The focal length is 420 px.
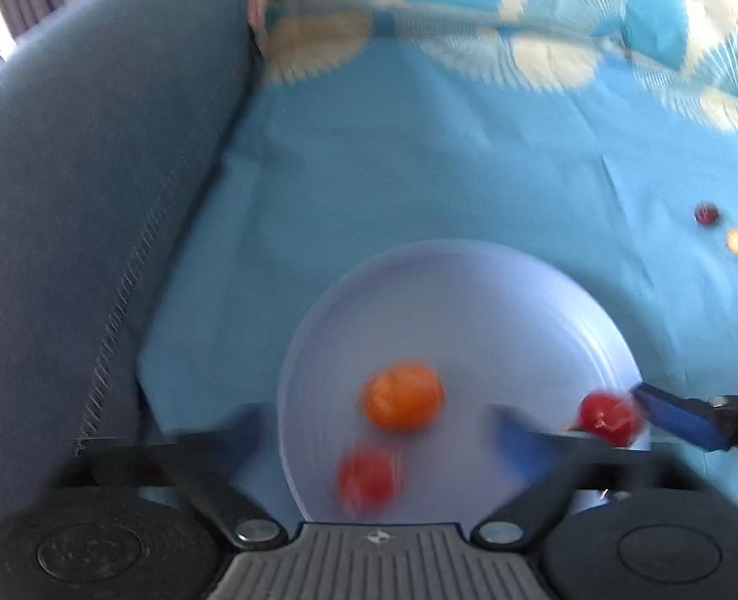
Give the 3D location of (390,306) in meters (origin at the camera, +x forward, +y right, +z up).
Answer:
(0.233, 0.012, -0.004)

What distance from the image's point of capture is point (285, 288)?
258mm

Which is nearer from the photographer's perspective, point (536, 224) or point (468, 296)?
point (468, 296)

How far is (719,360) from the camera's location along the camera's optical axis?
22.5 cm

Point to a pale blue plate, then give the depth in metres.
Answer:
[449,295], 0.240 metres

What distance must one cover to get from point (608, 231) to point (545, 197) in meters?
0.059

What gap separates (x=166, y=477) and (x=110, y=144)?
21.0 cm

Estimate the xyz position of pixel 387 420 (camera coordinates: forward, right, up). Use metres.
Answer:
(0.193, 0.009, -0.058)

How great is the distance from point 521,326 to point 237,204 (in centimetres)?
21.9

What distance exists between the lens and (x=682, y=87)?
405 mm

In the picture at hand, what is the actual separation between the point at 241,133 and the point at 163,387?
9.69 inches

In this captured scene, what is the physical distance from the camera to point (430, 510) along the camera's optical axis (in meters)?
0.183

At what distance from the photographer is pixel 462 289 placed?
24.1 centimetres

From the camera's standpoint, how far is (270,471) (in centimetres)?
19.4

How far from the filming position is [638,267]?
270mm

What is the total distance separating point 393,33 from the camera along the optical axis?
427mm

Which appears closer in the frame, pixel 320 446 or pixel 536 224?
pixel 320 446

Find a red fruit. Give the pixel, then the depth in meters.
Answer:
(367, 480), 0.169 meters

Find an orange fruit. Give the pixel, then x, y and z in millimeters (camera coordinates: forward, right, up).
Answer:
[402, 396], at (192, 16, -46)

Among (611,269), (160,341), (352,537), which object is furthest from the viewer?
(611,269)
